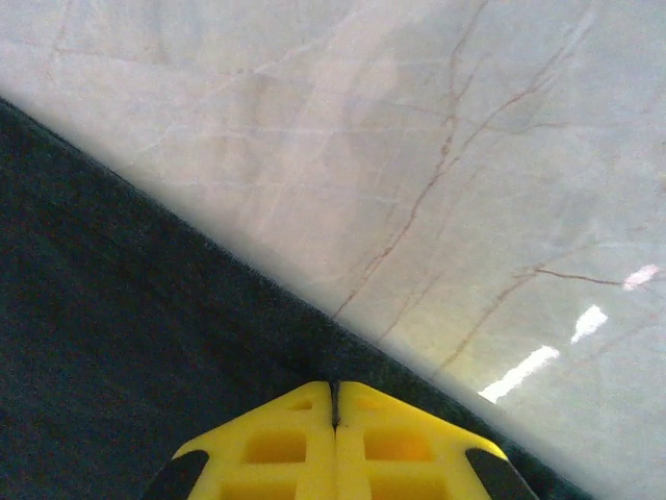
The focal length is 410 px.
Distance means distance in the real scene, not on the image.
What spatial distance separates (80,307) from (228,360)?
0.151 feet

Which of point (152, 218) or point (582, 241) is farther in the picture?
point (152, 218)

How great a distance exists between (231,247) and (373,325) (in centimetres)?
3.8

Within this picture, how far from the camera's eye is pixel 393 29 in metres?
0.070

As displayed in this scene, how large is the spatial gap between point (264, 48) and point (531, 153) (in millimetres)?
52

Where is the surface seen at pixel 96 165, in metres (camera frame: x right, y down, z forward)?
(-0.055, -0.021, 0.097)

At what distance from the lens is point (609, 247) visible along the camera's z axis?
7.3 cm

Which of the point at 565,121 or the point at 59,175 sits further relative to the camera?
the point at 59,175

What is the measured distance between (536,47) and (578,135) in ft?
0.053

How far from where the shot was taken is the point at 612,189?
0.228 feet

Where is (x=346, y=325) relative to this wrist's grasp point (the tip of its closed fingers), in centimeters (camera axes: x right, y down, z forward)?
(0.3, -1.8, 0.3)

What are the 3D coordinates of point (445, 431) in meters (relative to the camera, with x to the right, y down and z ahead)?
(0.020, 0.030, 0.067)

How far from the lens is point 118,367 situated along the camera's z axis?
0.387 ft

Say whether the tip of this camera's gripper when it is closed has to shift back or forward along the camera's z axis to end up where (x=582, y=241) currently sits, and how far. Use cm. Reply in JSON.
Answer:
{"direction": "back", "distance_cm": 1.9}

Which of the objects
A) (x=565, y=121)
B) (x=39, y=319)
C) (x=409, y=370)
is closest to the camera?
(x=565, y=121)

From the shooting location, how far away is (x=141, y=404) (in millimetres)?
122

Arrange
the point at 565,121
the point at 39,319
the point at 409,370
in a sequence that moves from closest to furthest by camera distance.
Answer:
the point at 565,121 → the point at 409,370 → the point at 39,319

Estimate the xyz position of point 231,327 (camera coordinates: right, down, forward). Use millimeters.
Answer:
(-24, 19, 102)

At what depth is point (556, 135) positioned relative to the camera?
0.226 feet

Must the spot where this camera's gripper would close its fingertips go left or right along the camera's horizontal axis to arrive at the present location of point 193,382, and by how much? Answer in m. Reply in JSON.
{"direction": "left", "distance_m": 0.039}

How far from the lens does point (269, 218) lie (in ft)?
0.297

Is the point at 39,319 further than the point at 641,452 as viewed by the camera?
Yes

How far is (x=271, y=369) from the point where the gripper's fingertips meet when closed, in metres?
0.020

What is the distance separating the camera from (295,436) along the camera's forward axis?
0.070 meters

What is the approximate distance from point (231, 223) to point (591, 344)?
8.0 cm

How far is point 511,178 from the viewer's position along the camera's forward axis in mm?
73

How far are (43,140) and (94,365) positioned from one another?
0.213 feet
